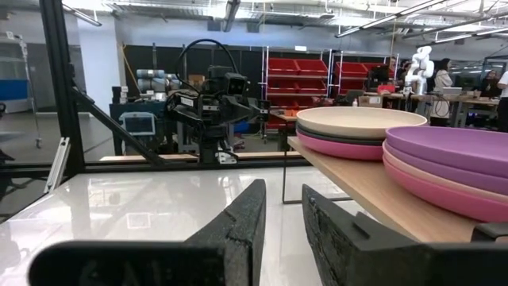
- Range to the black plate @ (x=376, y=142)?
- approx. 0.339 meters
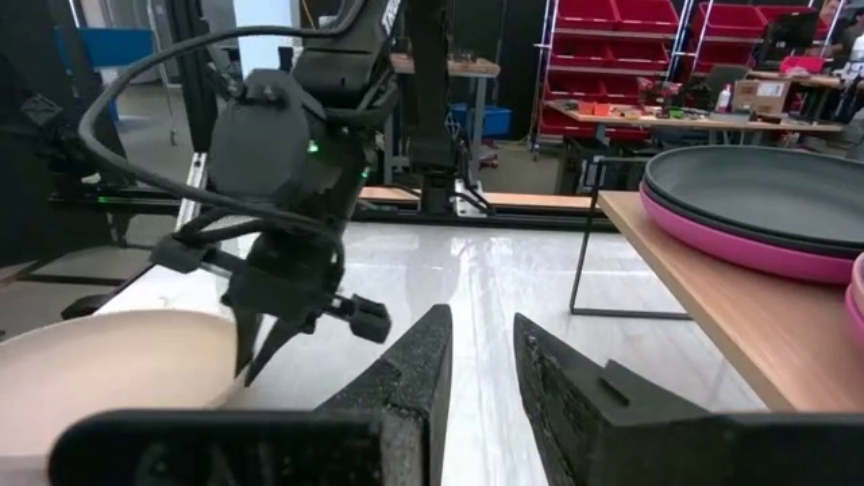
- Range to the black plate @ (x=780, y=193)?
- approx. 0.363 meters
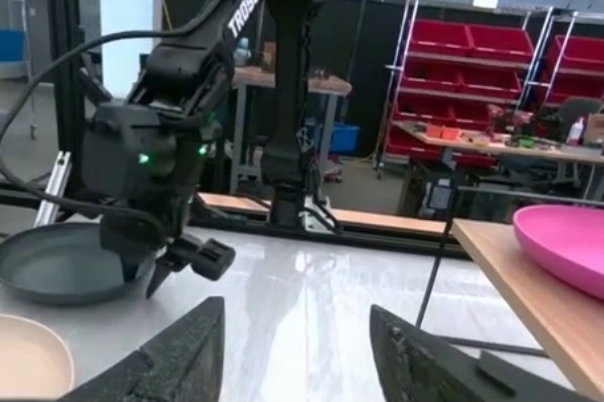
- Range to the magenta plate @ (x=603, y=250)?
- approx. 0.386 meters
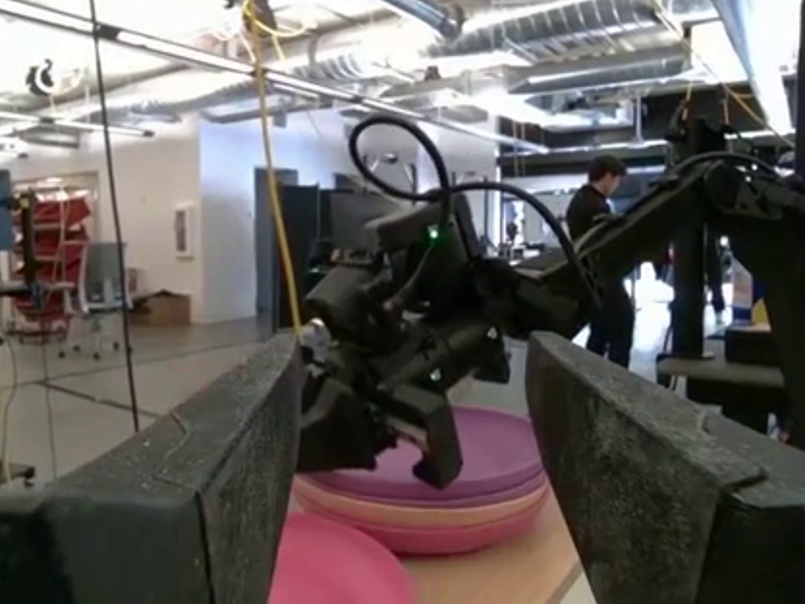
- Range to the purple plate @ (x=502, y=448)?
- approx. 0.486 meters
